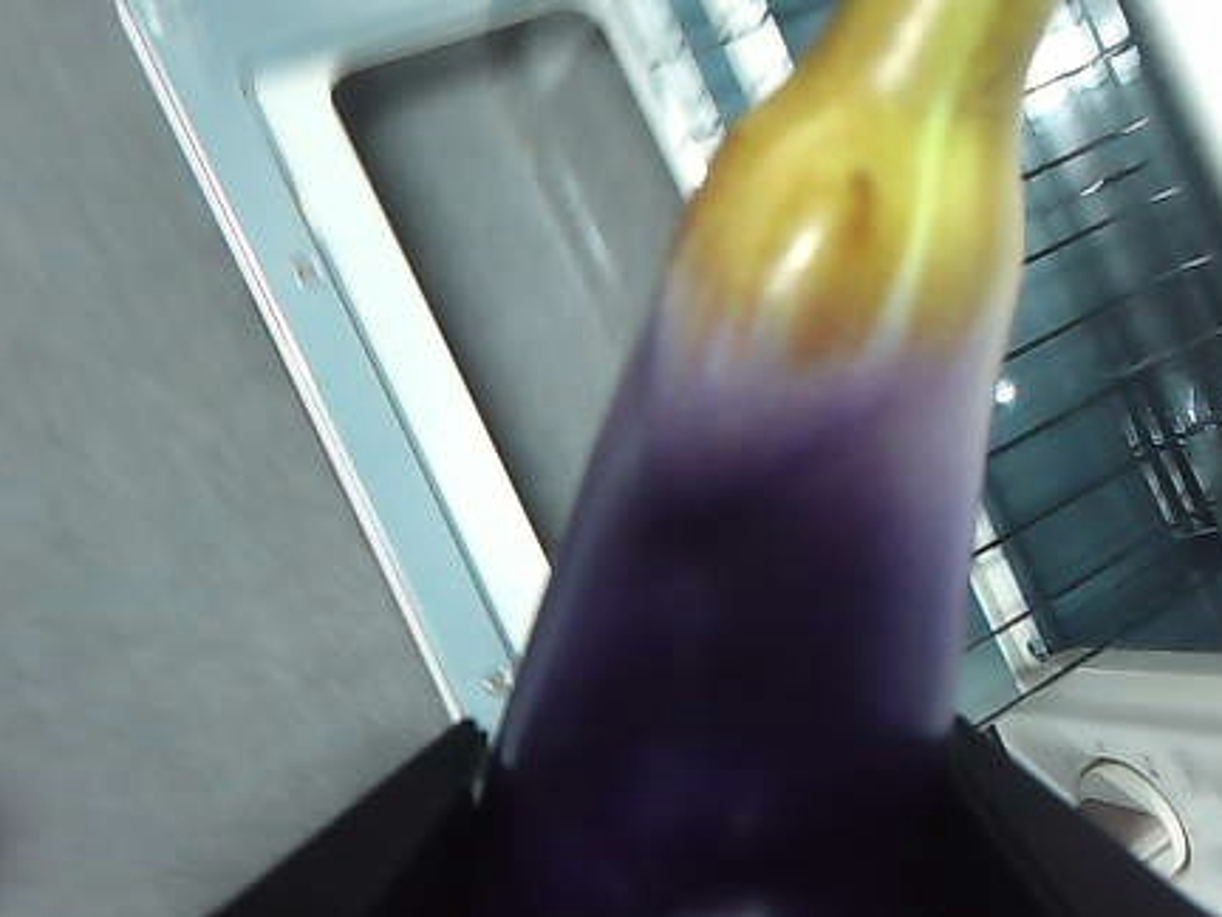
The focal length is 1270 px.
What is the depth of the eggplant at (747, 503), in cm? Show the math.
Real span ≈ 3.0 cm
Edge pixels: (584, 483), (969, 532)
Span in the image = √((969 − 584)² + (532 − 483)²) = 388 px
Distance from the camera = focal length × real span / span in the image = 1270 × 3.0 / 388 = 9.8 cm
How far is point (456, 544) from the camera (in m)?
0.379
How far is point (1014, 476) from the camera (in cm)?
36.9
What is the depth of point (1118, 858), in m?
0.092
